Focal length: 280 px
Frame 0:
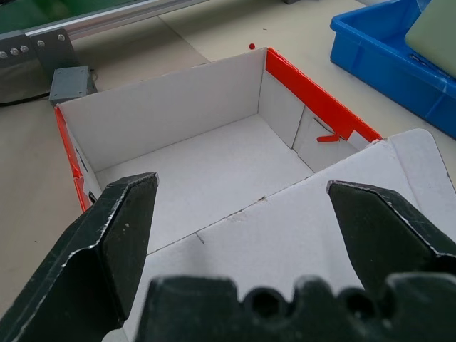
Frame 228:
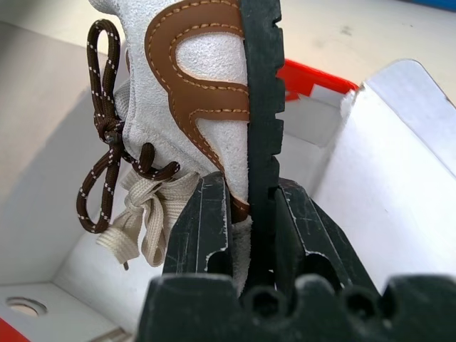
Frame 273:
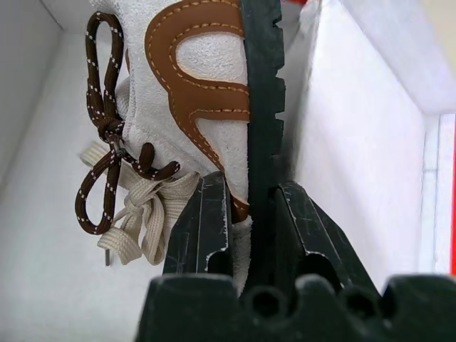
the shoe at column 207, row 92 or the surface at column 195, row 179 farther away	surface at column 195, row 179
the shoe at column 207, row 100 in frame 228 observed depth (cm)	8.7
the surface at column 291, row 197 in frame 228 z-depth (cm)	8.5
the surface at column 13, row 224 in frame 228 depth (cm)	16.8
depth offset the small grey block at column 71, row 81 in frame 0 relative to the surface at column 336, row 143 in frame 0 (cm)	7.4
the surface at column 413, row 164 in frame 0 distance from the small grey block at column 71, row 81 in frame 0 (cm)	33.2
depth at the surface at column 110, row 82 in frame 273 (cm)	11.6
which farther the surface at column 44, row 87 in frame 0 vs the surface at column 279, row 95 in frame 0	surface at column 44, row 87 in frame 0
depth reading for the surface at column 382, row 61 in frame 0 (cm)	34.8
